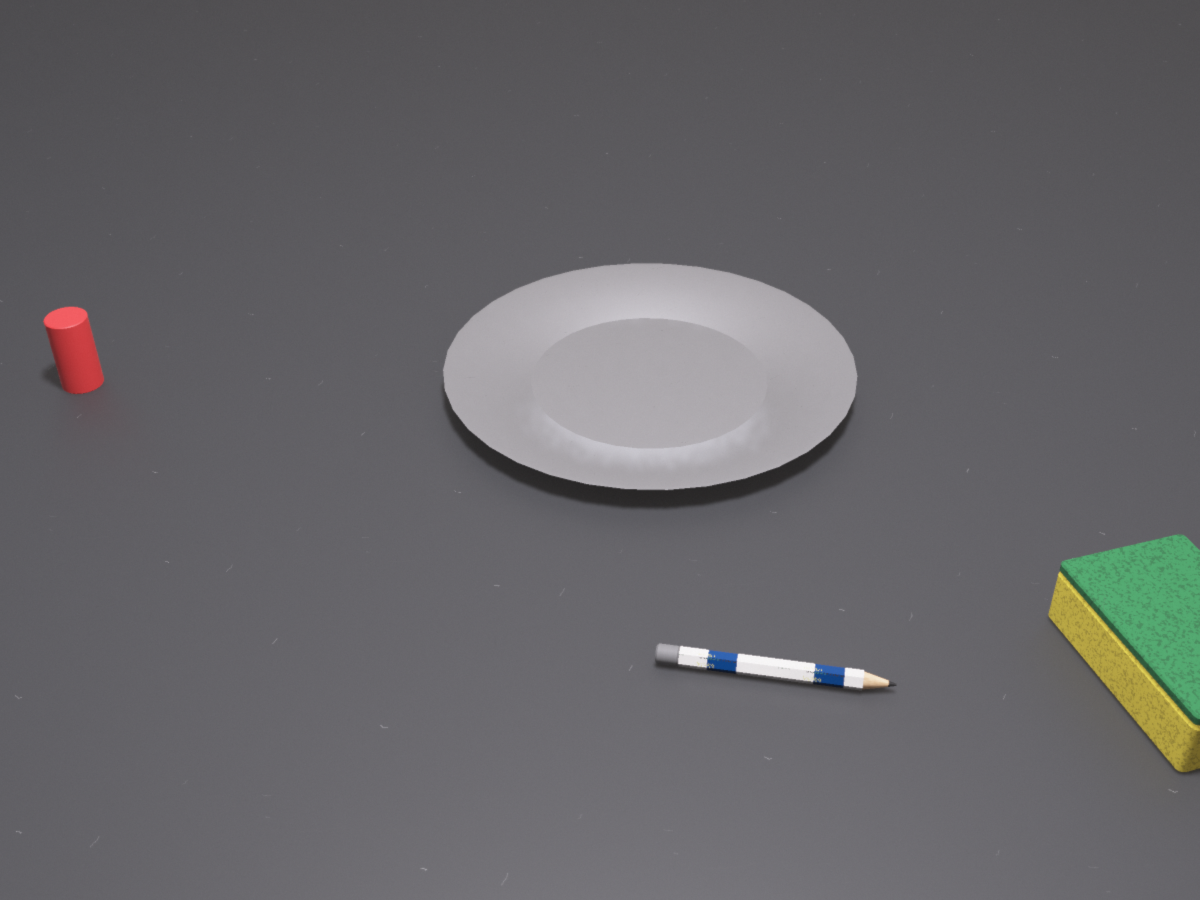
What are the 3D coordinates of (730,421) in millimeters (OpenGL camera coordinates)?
(81, 18, -868)

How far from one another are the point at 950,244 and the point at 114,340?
2.007 ft

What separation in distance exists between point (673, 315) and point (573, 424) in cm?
14.5

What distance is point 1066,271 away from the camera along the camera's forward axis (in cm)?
102.5

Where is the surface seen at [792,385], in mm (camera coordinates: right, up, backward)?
(123, 41, -891)

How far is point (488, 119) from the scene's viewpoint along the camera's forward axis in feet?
4.117

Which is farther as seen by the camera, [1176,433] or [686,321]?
[686,321]

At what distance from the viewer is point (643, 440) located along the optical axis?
0.852m

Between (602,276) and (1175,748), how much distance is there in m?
0.510

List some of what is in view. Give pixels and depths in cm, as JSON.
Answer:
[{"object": "cylinder", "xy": [74, 350], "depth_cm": 88.6}]

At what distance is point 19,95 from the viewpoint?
1308 mm

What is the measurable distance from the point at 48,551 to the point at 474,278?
0.373m

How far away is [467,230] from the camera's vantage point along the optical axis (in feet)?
3.554

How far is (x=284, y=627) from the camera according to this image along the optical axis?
728mm

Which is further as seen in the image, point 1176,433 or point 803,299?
point 803,299

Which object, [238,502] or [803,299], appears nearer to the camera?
[238,502]

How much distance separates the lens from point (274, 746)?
66.3 cm

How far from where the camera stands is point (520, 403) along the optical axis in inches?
34.61
